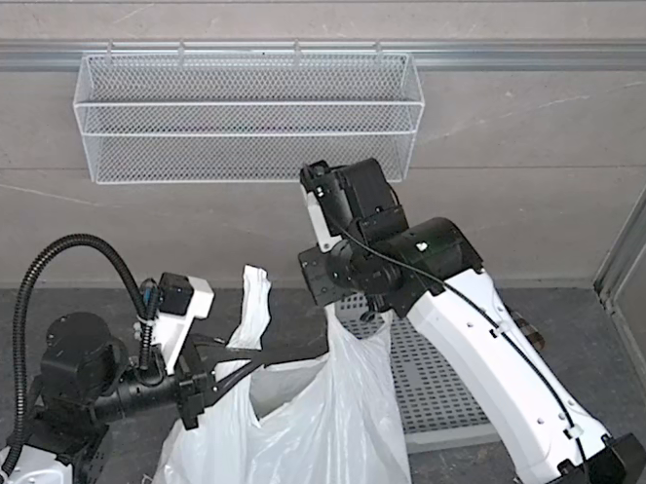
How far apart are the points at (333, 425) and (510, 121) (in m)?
0.541
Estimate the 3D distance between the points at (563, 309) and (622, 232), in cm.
15.4
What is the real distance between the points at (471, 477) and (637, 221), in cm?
52.3
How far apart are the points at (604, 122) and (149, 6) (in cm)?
66.6
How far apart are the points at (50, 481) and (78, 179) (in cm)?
50.9
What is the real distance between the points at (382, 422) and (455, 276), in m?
0.292
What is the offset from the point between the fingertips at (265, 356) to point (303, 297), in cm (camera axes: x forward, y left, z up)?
5.0, -4.4, 6.5
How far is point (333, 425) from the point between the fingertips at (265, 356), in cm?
15.1
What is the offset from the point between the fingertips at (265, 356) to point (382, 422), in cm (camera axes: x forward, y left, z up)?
10.8, -14.4, -7.9
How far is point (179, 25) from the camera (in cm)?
91.6
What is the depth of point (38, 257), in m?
0.566
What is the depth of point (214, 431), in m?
0.762
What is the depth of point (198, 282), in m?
0.679
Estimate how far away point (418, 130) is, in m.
0.894
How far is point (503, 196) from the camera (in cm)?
113.0
